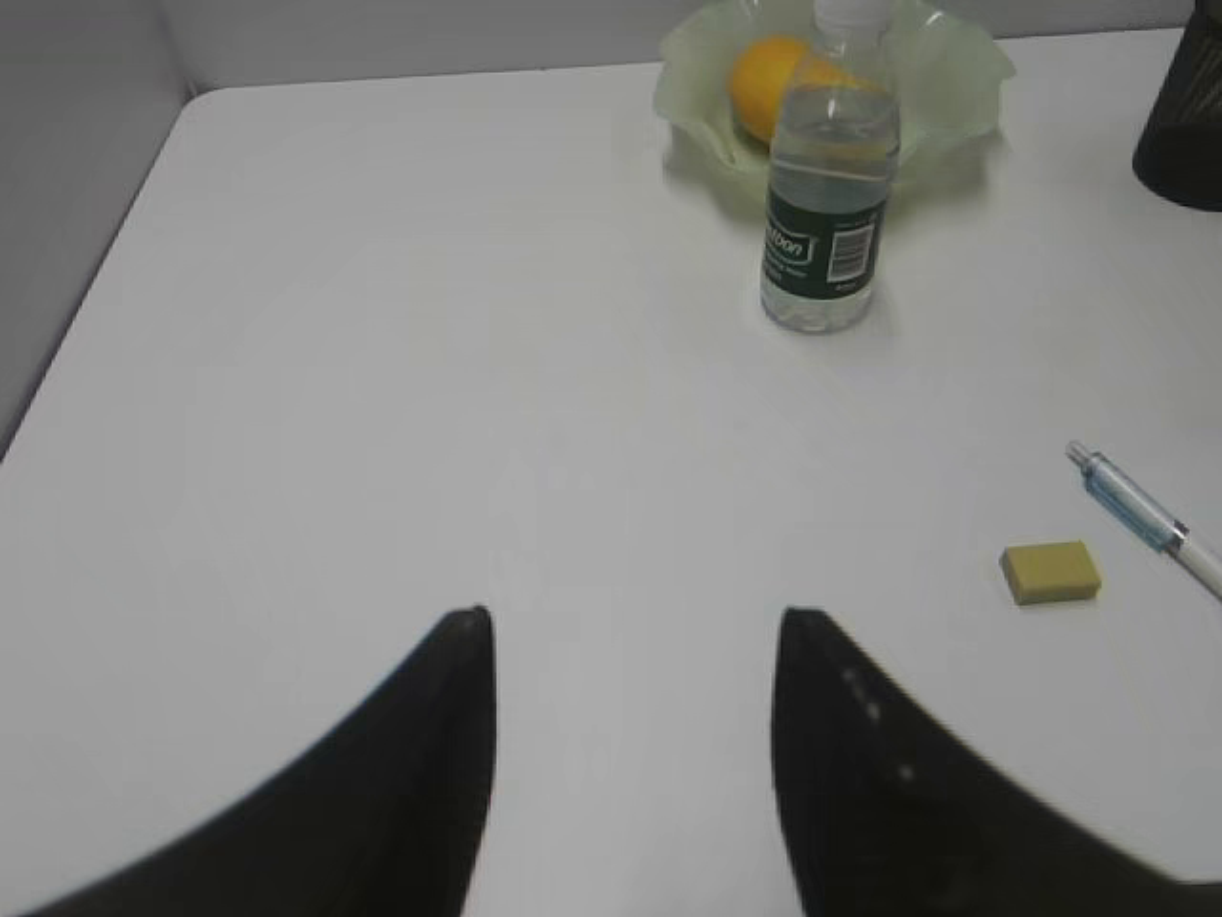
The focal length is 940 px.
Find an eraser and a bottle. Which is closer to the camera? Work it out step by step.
Eraser: at (1051, 570), depth ≈ 38.2 cm
Bottle: at (825, 213), depth ≈ 43.7 cm
Comparison: 38.2 < 43.7
Answer: eraser
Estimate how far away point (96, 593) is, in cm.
41.0
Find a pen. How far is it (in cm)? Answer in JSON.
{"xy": [1146, 522], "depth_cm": 40.0}
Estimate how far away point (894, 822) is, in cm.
7.4
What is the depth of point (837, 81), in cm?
41.1
